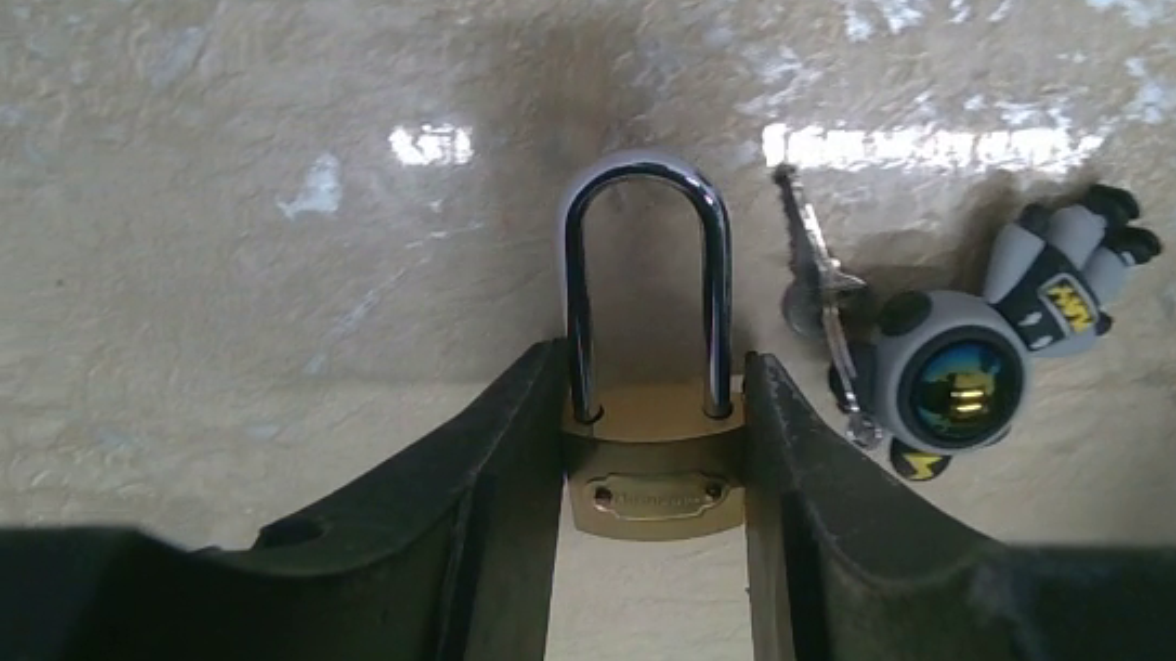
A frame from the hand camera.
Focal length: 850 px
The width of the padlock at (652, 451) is 2.5 centimeters.
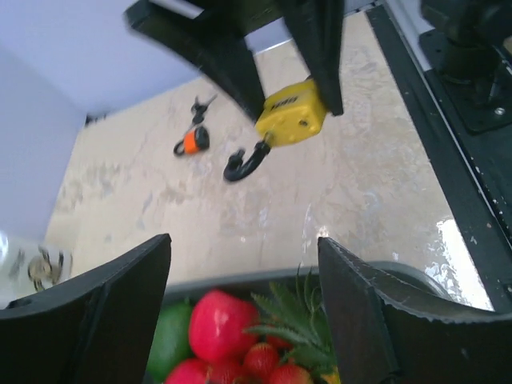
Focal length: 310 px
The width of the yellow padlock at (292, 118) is 4.7 centimeters.
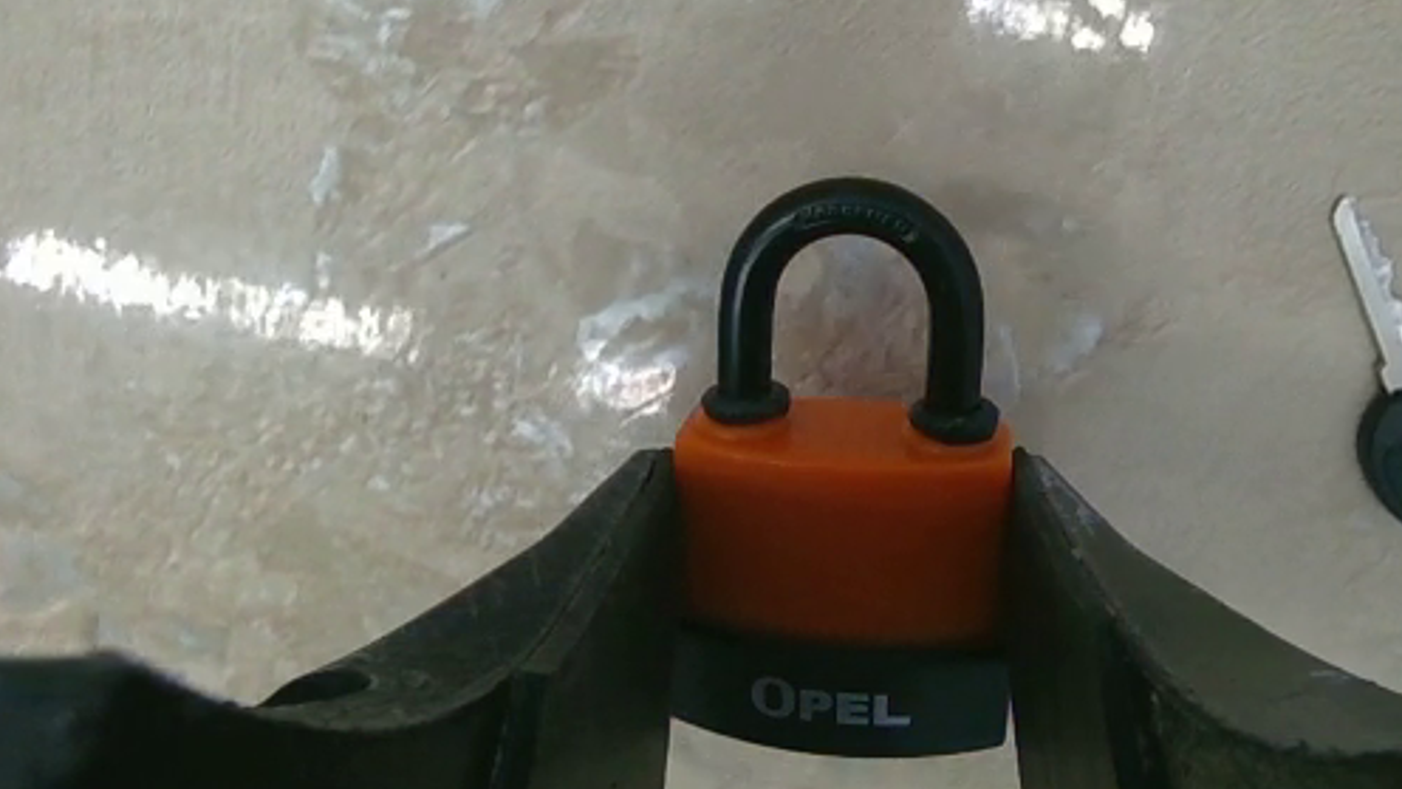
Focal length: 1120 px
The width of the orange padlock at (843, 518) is 4.0 centimeters.
